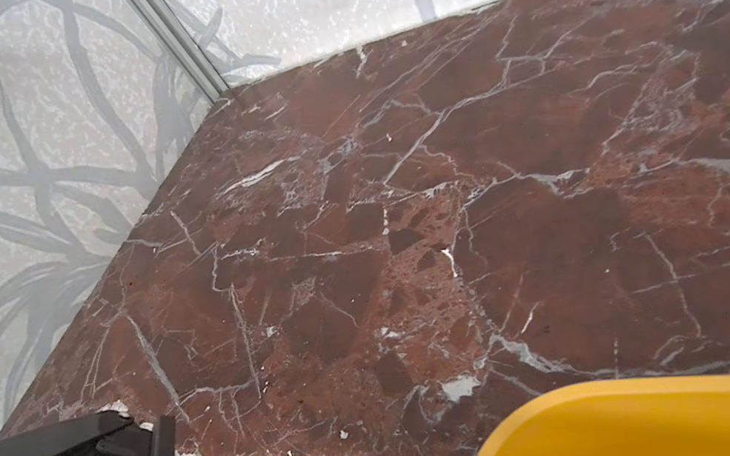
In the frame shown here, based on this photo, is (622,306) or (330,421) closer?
(622,306)

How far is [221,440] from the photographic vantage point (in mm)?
353

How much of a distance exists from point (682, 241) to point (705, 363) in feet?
0.222

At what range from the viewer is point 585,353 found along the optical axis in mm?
273

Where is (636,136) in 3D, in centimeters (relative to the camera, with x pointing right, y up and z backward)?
(16.4, 4.9, -34.9)

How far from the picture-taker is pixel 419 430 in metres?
0.286

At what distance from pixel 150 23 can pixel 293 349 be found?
60.7 centimetres

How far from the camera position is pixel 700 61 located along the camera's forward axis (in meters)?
0.363

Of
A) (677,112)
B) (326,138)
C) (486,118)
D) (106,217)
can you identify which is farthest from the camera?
(106,217)

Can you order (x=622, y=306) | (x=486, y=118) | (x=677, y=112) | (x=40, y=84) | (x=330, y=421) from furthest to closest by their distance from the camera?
(x=40, y=84)
(x=486, y=118)
(x=677, y=112)
(x=330, y=421)
(x=622, y=306)

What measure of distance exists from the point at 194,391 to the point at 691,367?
342mm

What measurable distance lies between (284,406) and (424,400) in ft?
0.354

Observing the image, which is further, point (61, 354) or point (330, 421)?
point (61, 354)

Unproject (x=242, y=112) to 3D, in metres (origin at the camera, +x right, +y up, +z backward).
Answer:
(-0.176, 0.148, -0.715)

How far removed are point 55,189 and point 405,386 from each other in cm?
59.4

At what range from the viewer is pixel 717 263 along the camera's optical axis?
274 mm

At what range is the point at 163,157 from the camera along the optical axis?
79.0 centimetres

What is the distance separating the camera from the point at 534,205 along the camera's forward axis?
35.2cm

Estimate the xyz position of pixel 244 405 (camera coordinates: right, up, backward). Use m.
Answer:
(-0.094, -0.129, -0.365)

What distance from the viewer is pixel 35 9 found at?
2.141ft

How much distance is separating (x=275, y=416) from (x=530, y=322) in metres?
0.181

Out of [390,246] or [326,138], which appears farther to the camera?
[326,138]

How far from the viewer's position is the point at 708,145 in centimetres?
32.1
